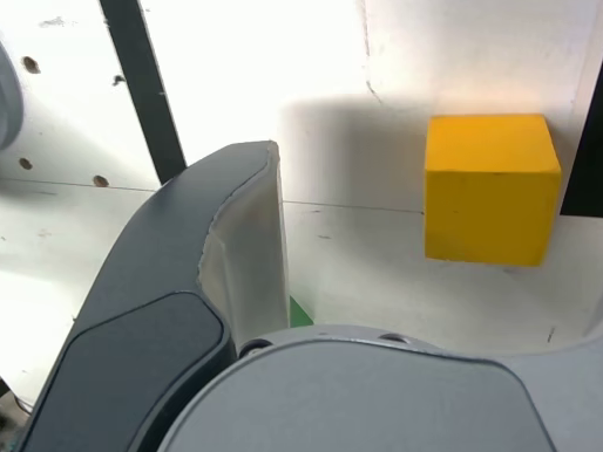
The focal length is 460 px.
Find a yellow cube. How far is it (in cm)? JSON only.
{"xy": [492, 164], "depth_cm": 14.5}
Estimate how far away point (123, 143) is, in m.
0.238
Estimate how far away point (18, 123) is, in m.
0.248
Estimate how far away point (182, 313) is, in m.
0.072
